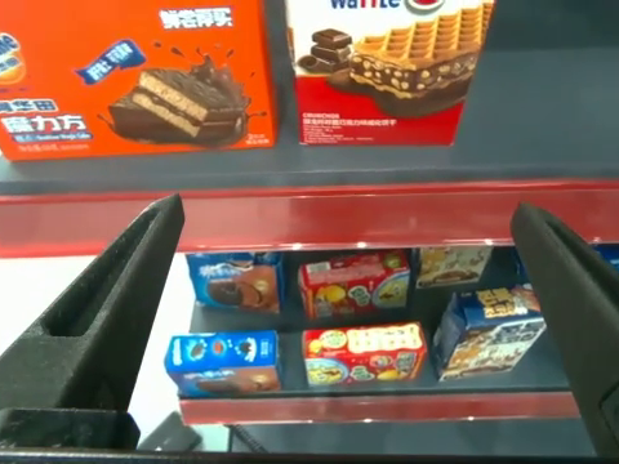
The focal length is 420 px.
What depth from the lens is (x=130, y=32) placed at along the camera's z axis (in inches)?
7.82

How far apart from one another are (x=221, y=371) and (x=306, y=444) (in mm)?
392

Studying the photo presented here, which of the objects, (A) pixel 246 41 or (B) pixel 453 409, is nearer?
(A) pixel 246 41

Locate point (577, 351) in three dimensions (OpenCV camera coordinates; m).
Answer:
(0.058, 0.026, 0.091)

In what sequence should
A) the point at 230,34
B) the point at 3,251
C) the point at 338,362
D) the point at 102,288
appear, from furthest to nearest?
the point at 338,362, the point at 3,251, the point at 230,34, the point at 102,288

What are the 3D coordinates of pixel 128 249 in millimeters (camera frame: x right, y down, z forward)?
(-44, 4, 104)

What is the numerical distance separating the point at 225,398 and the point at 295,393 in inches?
3.54

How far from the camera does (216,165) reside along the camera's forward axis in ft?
0.794

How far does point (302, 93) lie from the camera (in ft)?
0.746

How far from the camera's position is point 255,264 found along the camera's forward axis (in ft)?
1.820

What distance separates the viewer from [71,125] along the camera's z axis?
0.238m

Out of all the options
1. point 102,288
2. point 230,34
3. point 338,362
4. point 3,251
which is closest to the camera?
point 102,288

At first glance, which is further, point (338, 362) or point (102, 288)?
point (338, 362)

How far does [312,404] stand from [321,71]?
0.448 m

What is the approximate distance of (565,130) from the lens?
0.255 m

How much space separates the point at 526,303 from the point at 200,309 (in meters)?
0.420

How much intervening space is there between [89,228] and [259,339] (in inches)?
11.98

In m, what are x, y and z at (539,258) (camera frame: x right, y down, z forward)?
(0.058, 0.007, 0.106)

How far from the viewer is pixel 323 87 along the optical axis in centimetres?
22.4

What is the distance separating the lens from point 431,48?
20.7 centimetres

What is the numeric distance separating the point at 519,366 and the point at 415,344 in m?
0.162

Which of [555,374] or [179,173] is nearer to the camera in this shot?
[179,173]

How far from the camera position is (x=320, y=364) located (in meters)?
0.516
